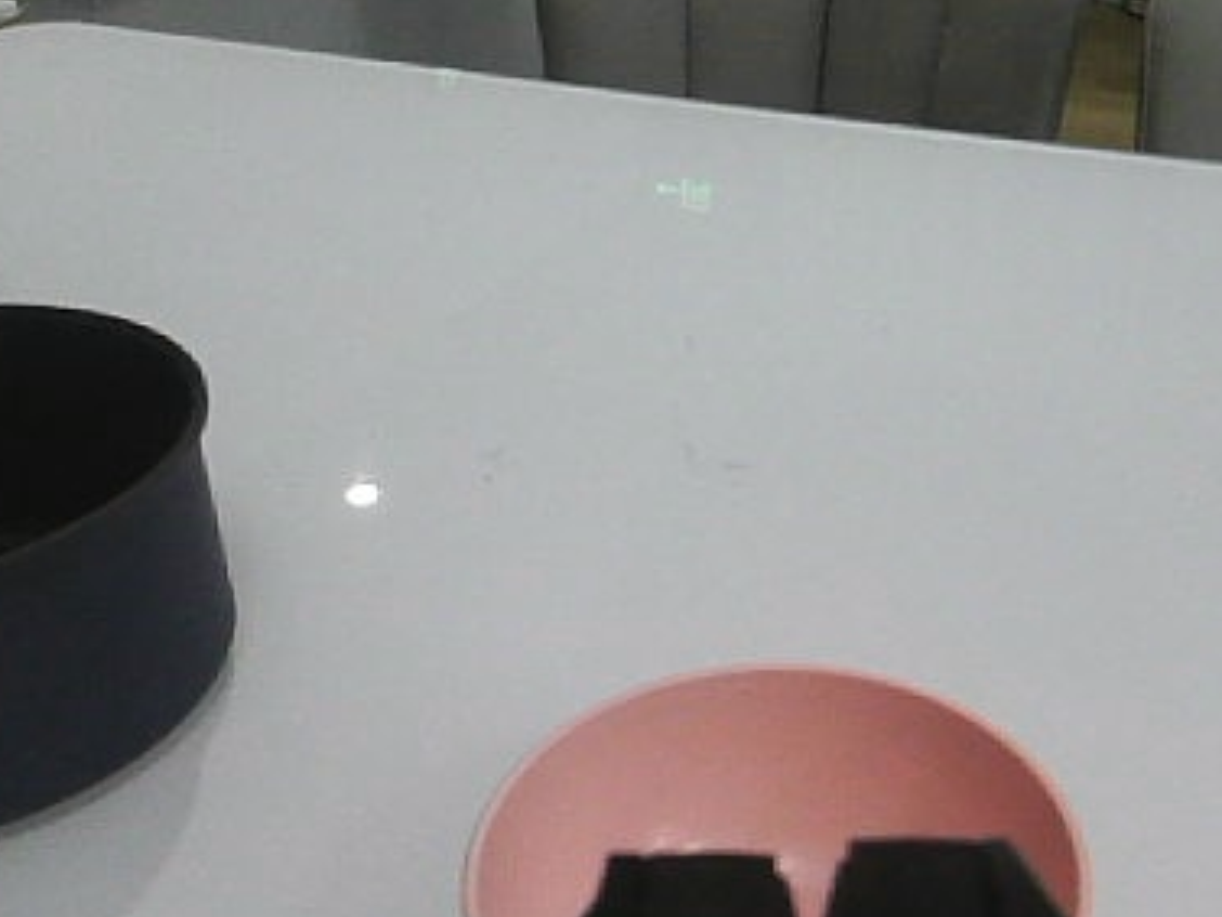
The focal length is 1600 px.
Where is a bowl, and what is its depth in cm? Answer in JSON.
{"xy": [778, 762], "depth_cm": 41.0}
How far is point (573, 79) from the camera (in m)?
1.388
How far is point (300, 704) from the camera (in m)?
0.482
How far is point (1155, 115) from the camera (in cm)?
120.1
